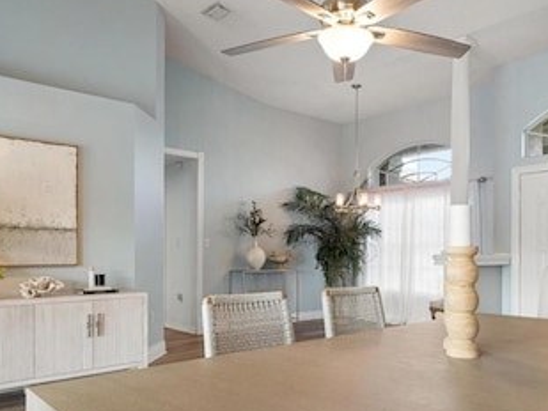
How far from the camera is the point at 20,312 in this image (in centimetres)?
333

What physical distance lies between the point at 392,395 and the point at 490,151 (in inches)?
202

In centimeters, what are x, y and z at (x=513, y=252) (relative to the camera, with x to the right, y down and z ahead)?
(275, 54, 510)

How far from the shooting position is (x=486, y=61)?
5.22 meters

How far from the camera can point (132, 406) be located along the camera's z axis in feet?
3.30

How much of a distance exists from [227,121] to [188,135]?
66 centimetres

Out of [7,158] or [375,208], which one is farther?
[375,208]

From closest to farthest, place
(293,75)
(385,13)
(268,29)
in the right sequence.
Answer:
(385,13)
(268,29)
(293,75)

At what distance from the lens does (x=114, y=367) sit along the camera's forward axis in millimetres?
3682

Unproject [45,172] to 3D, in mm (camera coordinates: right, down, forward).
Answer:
(-1747, -232, 3931)

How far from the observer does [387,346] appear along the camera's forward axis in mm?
1561

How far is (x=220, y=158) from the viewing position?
6.46 metres

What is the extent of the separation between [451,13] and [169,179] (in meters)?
4.24

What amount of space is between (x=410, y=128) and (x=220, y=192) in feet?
9.61

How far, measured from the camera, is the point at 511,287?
5082 mm

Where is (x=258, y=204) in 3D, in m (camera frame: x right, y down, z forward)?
(-0.19, 0.01, 6.81)

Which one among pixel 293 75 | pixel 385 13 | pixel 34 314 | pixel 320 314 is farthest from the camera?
pixel 320 314

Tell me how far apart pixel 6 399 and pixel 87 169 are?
6.05ft

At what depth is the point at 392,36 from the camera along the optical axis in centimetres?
230

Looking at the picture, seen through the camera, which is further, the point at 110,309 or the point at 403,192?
the point at 403,192

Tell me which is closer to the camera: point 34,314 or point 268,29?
point 34,314

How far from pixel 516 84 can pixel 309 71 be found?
240cm

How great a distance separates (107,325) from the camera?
366 cm
